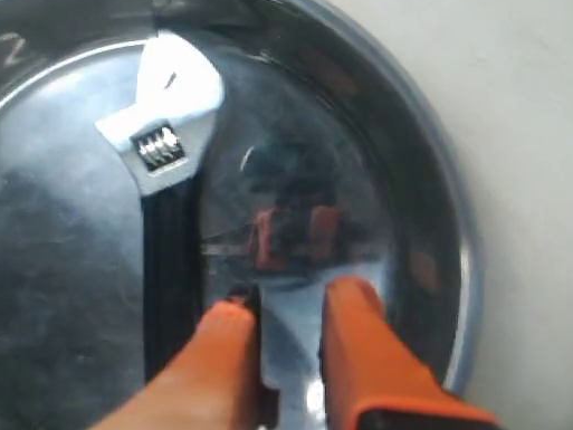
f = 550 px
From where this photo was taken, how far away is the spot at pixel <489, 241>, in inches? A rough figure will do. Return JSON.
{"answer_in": 8}
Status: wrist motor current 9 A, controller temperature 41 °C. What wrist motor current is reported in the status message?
The reported wrist motor current is 9 A.
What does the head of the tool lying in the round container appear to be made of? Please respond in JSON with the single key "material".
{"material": "metal"}
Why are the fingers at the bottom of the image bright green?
The fingers at the bottom of the image are orange, not green.
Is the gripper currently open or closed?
It is open.
